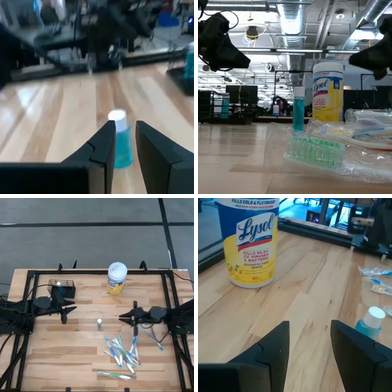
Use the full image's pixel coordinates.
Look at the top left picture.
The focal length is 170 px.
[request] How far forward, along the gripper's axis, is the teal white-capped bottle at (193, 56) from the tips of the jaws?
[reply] approximately 13.9 in
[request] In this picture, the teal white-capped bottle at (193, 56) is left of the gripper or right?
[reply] right
